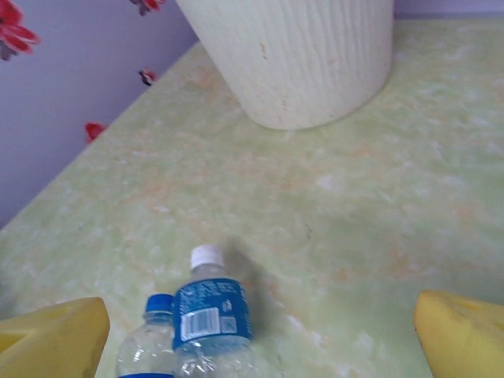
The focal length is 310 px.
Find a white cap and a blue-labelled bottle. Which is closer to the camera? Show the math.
White cap: at (207, 253), depth: about 28.5 cm
Blue-labelled bottle: at (213, 338), depth: about 22.1 cm
Compare the depths: 22.1 < 28.5
Closer to the camera: blue-labelled bottle
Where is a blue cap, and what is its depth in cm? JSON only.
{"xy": [158, 302], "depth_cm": 28.0}
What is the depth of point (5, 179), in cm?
58.0
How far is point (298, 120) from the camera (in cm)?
38.4
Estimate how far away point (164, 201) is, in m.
0.420
